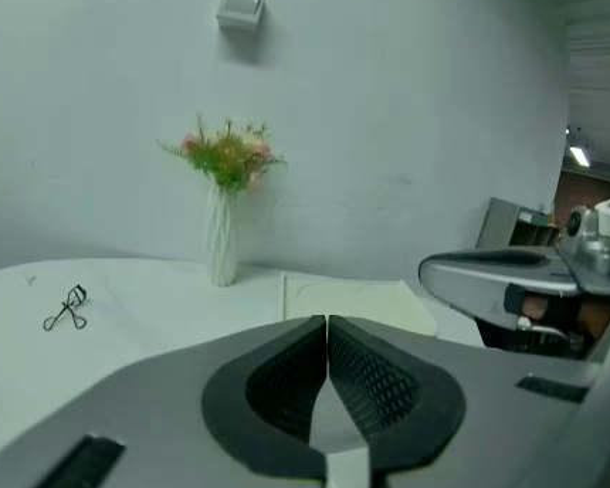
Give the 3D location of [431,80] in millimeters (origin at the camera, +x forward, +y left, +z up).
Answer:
(444, -365, 465)

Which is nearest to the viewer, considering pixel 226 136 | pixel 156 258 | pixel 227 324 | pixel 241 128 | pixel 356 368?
pixel 356 368

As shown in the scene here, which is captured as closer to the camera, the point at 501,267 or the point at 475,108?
the point at 501,267

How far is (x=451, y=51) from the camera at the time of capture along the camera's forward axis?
41.0cm

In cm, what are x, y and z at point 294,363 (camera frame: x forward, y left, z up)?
(8.4, 0.5, -4.9)

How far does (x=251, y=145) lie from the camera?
0.344 meters

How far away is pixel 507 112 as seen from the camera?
1.798 ft

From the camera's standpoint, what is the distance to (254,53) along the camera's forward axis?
34.6 cm

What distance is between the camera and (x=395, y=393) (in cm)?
6.1

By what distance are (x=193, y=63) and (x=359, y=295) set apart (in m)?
0.571

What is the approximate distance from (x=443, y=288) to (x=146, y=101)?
1.886 feet

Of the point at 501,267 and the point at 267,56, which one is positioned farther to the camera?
the point at 267,56

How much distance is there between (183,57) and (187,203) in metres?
0.321

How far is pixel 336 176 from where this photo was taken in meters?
0.510

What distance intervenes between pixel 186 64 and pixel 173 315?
49.3 centimetres

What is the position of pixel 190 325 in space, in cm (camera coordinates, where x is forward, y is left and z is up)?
(34.1, 19.2, -14.1)

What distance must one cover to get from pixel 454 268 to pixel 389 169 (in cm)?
50.3

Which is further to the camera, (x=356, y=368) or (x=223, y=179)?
(x=223, y=179)

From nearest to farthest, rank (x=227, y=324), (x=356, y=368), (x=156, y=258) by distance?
(x=356, y=368), (x=227, y=324), (x=156, y=258)

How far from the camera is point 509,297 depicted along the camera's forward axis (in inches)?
3.24

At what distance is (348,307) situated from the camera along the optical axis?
340 mm

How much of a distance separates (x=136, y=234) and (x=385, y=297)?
0.562 metres

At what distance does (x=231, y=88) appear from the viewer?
1.220 feet
